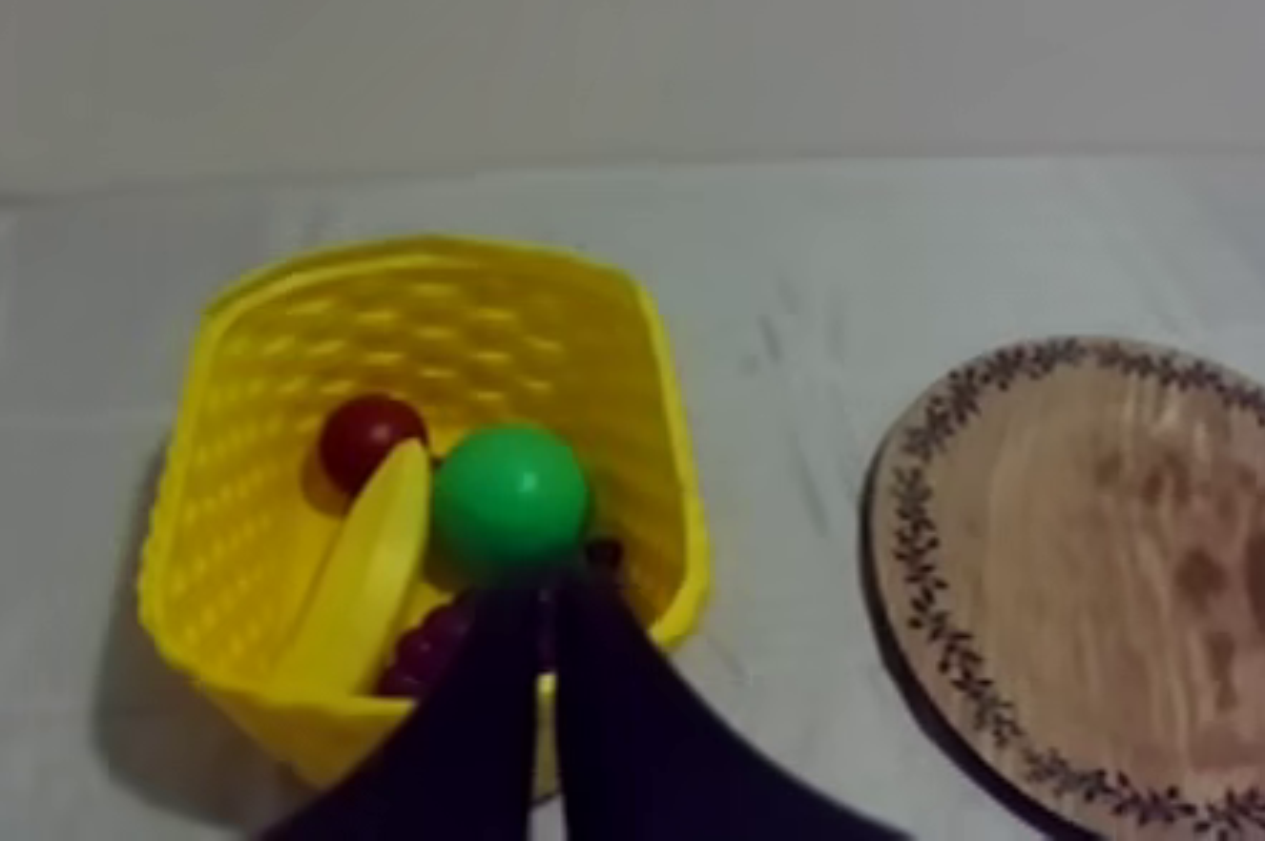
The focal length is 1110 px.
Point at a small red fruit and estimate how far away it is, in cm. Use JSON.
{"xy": [370, 439], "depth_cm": 47.7}
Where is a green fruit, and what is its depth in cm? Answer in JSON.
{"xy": [508, 496], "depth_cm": 43.5}
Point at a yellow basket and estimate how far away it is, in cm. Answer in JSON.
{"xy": [216, 516], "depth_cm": 41.6}
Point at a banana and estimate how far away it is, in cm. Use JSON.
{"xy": [370, 584], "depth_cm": 41.7}
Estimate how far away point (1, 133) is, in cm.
68.9
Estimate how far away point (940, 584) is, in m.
0.46
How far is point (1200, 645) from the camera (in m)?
0.42
